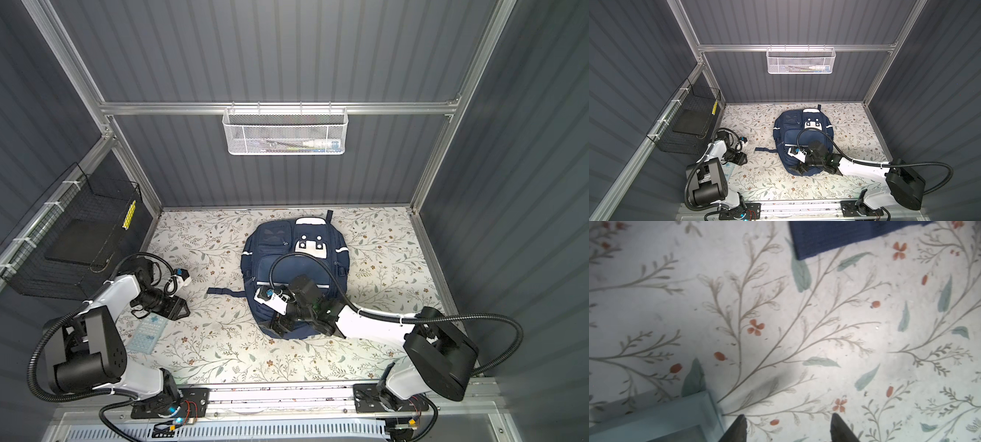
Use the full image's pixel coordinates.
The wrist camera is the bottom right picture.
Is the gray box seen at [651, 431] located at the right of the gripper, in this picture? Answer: No
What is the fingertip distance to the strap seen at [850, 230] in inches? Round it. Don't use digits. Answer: Five inches
